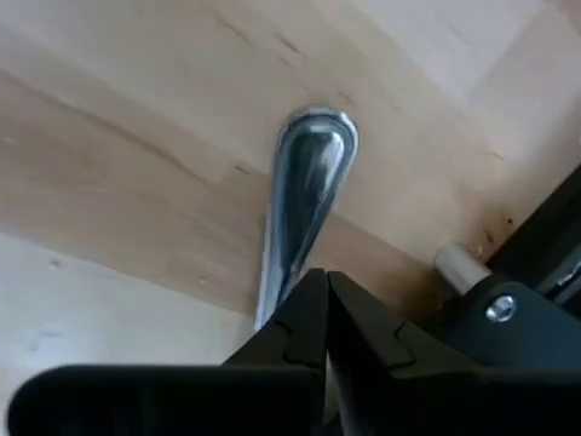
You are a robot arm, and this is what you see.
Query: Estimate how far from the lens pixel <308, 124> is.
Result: It's about 10 centimeters away.
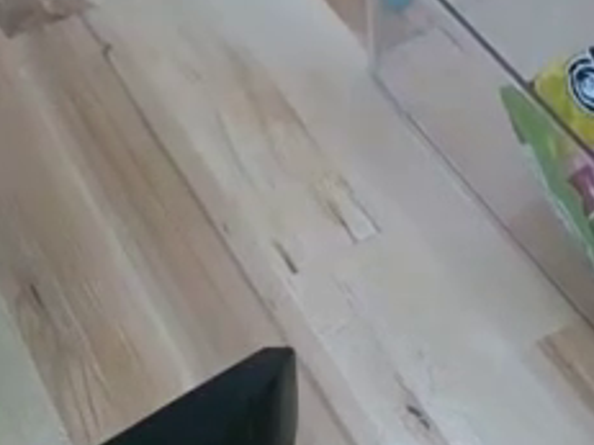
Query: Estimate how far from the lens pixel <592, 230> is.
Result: It's about 28 centimeters away.
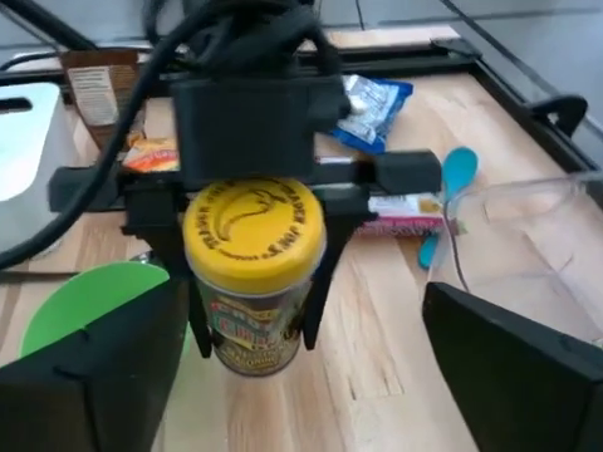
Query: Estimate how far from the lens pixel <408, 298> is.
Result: It's about 37 centimeters away.
